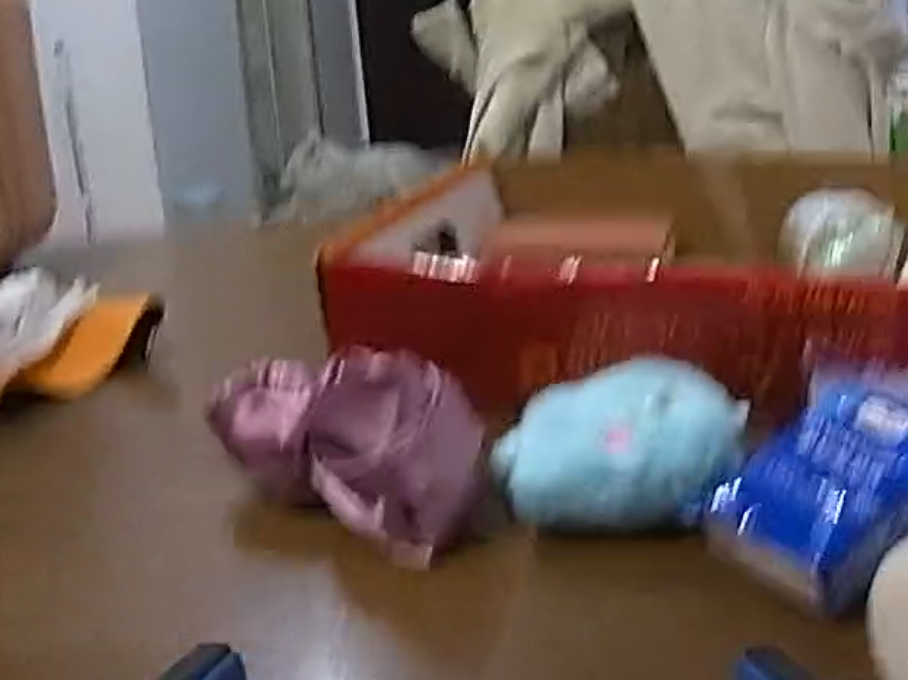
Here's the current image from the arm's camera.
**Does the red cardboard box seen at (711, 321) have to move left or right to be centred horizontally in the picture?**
Left

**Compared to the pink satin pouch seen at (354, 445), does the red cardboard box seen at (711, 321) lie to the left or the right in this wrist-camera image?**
Right

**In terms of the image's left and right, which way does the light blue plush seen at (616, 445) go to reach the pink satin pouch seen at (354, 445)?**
Left

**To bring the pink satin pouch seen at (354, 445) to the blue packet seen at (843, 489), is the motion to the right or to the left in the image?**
Right

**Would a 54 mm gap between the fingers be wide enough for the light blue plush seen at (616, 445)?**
No

